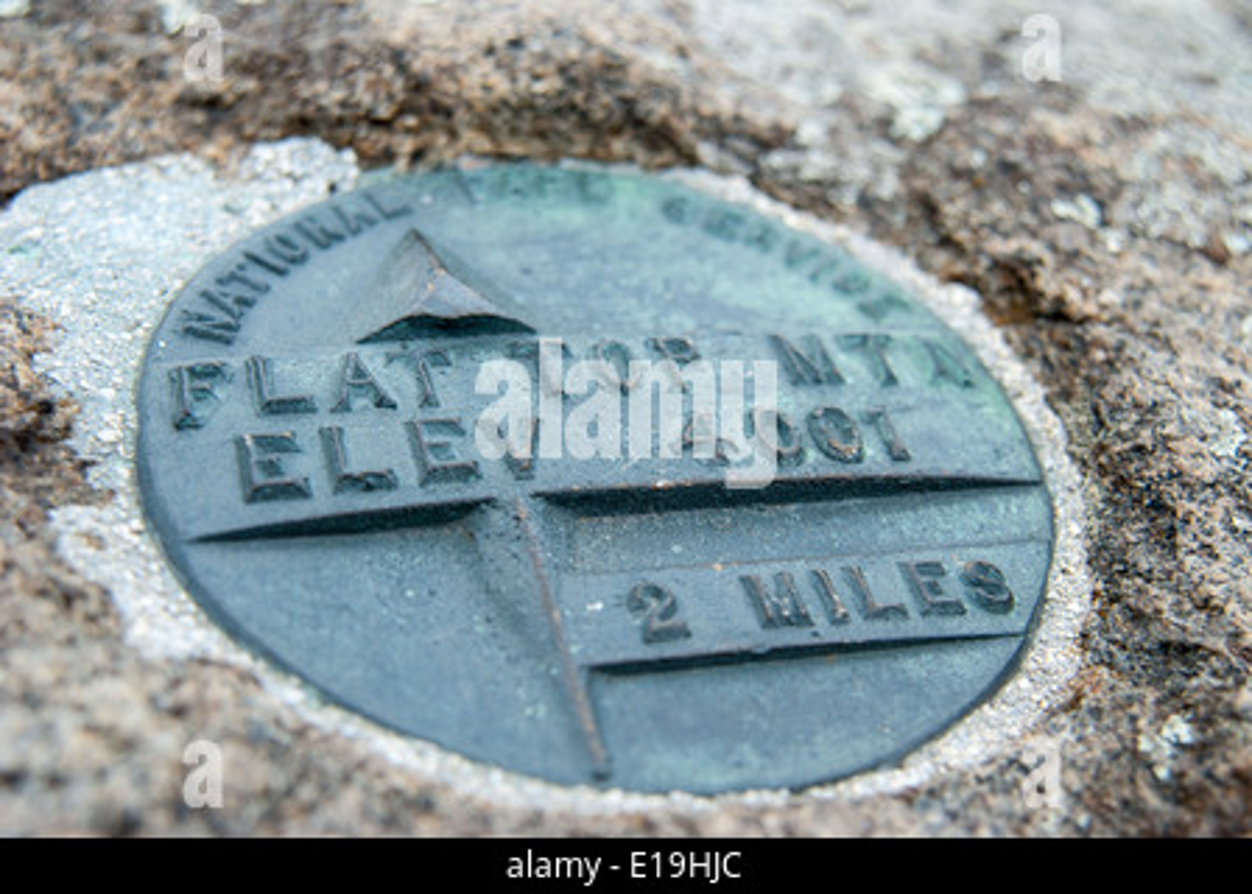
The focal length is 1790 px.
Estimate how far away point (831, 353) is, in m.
0.193
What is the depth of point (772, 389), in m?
0.187
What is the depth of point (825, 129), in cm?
21.6
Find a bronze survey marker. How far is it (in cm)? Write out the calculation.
Position in the image: (593, 543)
Edges: (149, 384), (1038, 585)
Size in the image = sqrt((1038 - 149)^2 + (585 - 384)^2) = 911 px
True size: about 8.8 cm
Depth = focal length * true size / size in the image = 1790 * 8.8 / 911 = 17.3 cm
